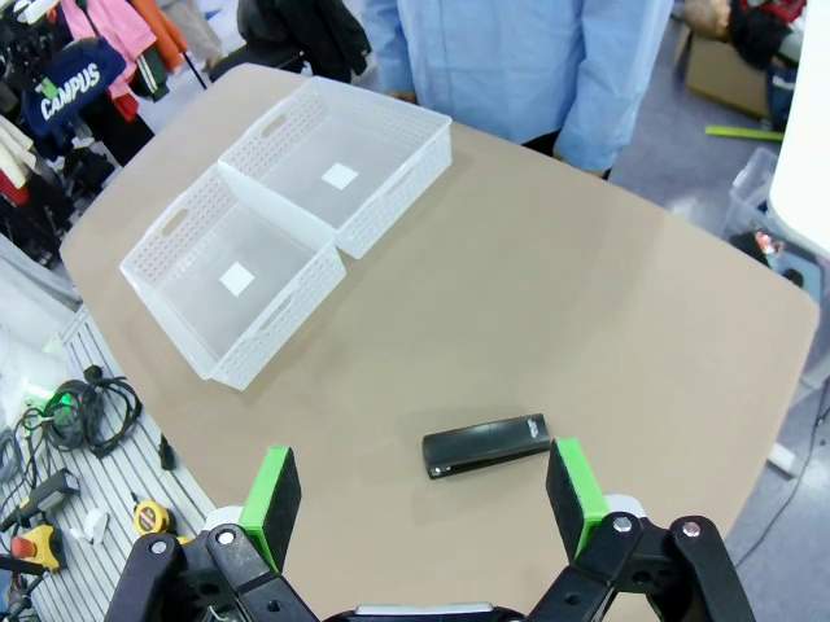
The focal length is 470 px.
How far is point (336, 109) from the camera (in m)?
0.700
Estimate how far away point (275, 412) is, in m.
0.511
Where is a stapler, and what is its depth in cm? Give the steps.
Pixel: (488, 445)
Endpoints: (423, 459), (546, 428)
Apparent size = sqrt((546 - 423)**2 + (459 - 428)**2) = 127 px
Real size ~ 11.4 cm
Distance from the camera = focal length * real size / apparent size = 470 * 11.4 / 127 = 42.2 cm
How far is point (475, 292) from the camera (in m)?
0.521
